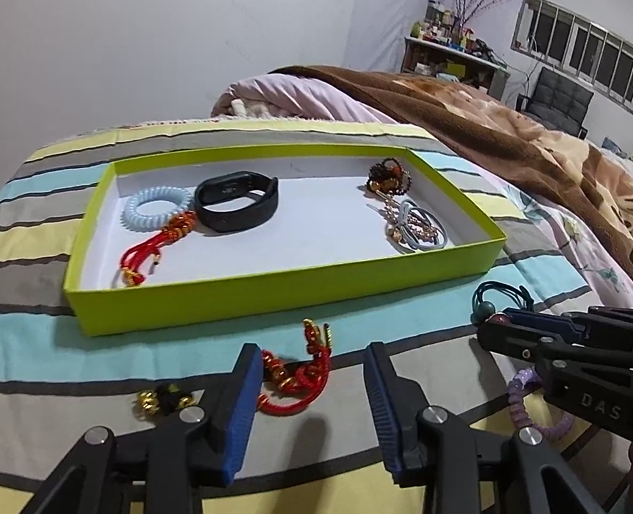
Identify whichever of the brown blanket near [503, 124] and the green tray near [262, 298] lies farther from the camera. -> The brown blanket.
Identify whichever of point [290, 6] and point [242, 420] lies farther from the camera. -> Point [290, 6].
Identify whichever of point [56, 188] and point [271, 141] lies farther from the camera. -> Point [271, 141].
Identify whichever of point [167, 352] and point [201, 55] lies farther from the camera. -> Point [201, 55].
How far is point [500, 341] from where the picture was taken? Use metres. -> Roughly 0.165 m.
